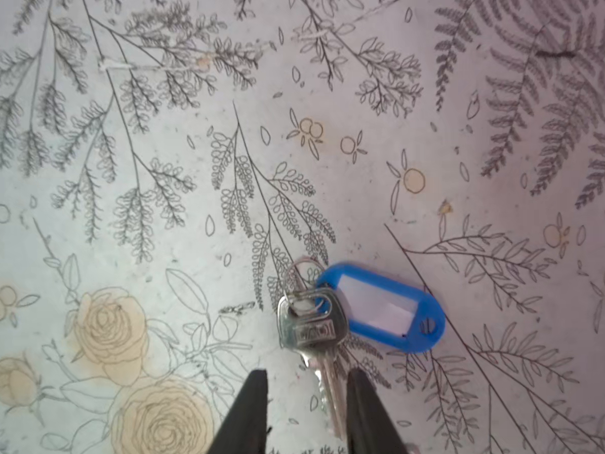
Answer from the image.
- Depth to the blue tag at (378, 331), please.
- 126 mm
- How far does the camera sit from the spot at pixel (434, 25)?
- 120 mm
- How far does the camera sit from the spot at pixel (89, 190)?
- 124 mm
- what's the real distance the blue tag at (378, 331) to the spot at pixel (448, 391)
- 36 mm
